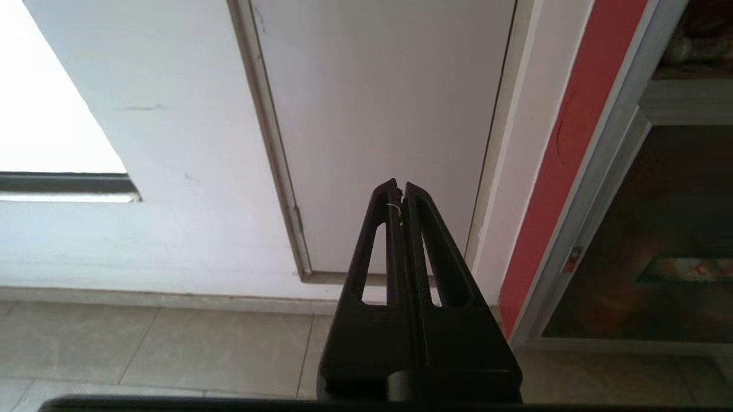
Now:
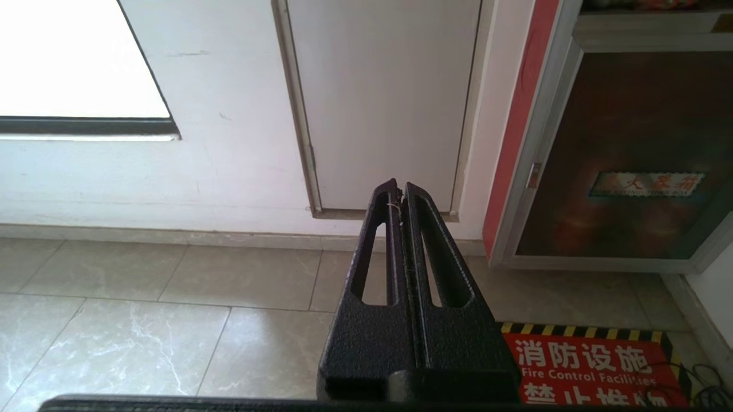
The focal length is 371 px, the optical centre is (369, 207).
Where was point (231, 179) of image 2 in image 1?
[203, 243]
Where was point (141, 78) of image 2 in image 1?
[91, 130]
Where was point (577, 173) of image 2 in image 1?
[626, 257]
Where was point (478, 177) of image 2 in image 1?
[496, 243]
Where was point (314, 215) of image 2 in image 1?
[302, 279]
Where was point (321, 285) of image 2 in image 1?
[311, 362]
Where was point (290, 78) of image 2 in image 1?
[268, 134]
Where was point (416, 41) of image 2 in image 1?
[424, 93]
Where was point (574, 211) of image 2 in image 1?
[617, 295]
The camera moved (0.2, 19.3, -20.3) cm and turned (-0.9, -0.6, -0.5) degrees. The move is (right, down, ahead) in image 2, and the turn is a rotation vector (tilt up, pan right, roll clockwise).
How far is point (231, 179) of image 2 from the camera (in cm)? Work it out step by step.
Match in image 1: (203, 243)
Lens distortion: small
Without the rotation = (203, 243) rotated by (0.9, 0.6, 0.5) degrees = (208, 236)
Shift in y = 236 - 179 = 57 px
Pixels from centre = 236 - 207 = 29 px
Depth = (focal length × move down - pixels from centre × move ahead) / shift = (371 × 19.3 - 29 × (-20.3)) / 57 = (7160.3 - (-588.7)) / 57 = 7749 / 57 = 135.9 cm
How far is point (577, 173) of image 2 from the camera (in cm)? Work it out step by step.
Match in image 1: (626, 257)
Lens distortion: small
Without the rotation = (626, 257) rotated by (0.9, 0.6, 0.5) degrees = (631, 254)
Shift in y = 254 - 173 = 81 px
Pixels from centre = 254 - 207 = 47 px
Depth = (focal length × move down - pixels from centre × move ahead) / shift = (371 × 19.3 - 47 × (-20.3)) / 81 = (7160.3 - (-954.1)) / 81 = 8114.4 / 81 = 100.2 cm
